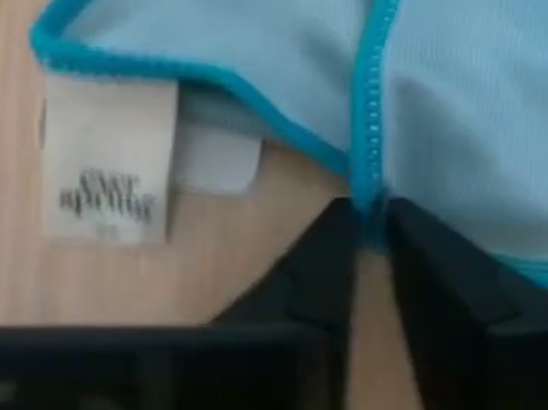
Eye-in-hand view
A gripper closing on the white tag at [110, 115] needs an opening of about 2.6 centimetres.
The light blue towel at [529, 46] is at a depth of 12.0 centimetres.
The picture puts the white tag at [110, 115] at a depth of 10.5 centimetres.
